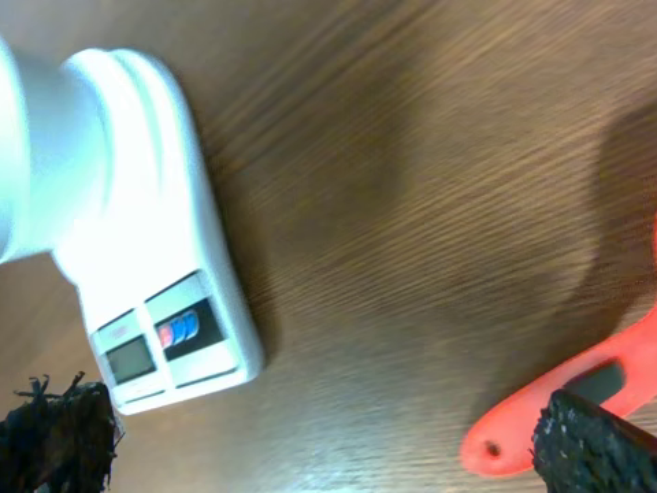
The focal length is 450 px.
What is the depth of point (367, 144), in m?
0.19
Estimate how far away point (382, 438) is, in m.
0.19
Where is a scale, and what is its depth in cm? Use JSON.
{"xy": [110, 207], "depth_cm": 24.6}
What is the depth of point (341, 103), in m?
0.19
